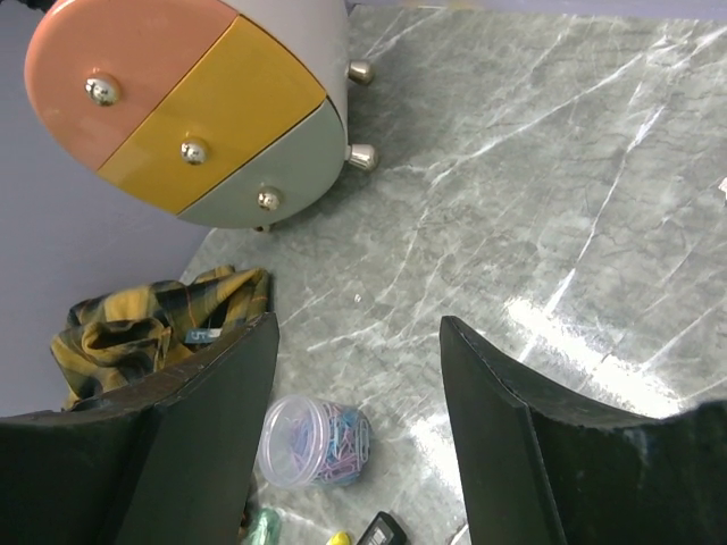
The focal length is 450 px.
Can you estimate how wide the yellow drawer actually is?
=> About 3 inches across.
the yellow-black plaid cloth vs the yellow drawer, which is further away
=> The yellow-black plaid cloth is the more distant one.
